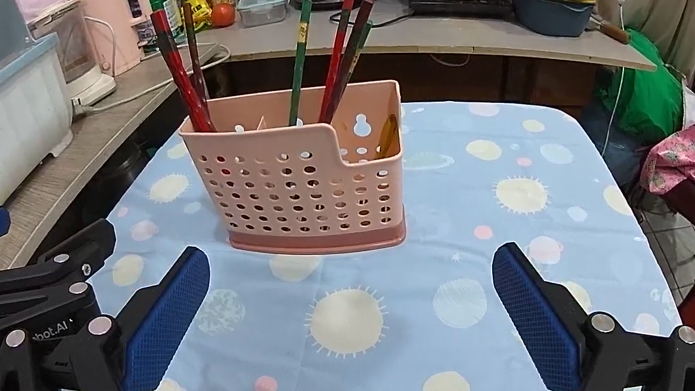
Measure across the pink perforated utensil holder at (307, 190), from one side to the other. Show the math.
Physical size ≈ 15.8 cm
Edge pixels: (287, 90), (302, 253)
Size in the image = √((302 − 287)² + (253 − 90)²) = 164 px
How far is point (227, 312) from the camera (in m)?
0.29
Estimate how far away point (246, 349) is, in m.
0.26
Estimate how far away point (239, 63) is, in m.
0.89
